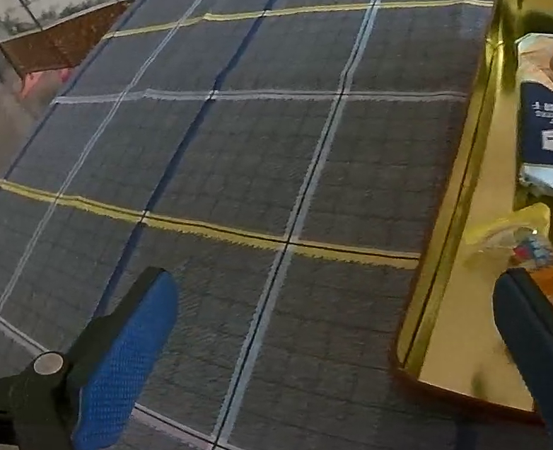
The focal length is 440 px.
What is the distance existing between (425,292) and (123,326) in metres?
0.107

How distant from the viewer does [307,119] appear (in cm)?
27.2

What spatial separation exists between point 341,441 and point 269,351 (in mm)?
55

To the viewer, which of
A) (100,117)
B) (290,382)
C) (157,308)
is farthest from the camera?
(100,117)

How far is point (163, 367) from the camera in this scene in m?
0.215

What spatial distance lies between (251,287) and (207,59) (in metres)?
0.218

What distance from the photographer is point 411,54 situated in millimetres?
271

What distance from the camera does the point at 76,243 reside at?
0.285 metres

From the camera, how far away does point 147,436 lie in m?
0.197

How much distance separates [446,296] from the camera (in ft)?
0.597

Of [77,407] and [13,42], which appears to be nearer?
[77,407]

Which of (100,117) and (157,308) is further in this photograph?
(100,117)

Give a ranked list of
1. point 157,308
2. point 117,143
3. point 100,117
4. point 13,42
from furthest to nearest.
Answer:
point 13,42
point 100,117
point 117,143
point 157,308

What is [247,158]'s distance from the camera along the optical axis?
0.887 feet

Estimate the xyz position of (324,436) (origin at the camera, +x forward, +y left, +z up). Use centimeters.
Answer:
(17.1, -1.8, -9.2)

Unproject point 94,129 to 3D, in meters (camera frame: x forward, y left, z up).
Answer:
(0.355, 0.163, 0.077)

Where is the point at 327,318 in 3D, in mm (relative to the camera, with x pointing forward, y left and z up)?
(200, -23, -44)

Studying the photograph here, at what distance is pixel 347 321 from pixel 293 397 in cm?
4.3

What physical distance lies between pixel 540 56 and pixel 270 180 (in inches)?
7.07

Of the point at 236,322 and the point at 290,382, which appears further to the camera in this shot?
the point at 236,322

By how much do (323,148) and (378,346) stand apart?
0.123m

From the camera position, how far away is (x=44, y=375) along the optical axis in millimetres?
74

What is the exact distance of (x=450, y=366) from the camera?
168 mm
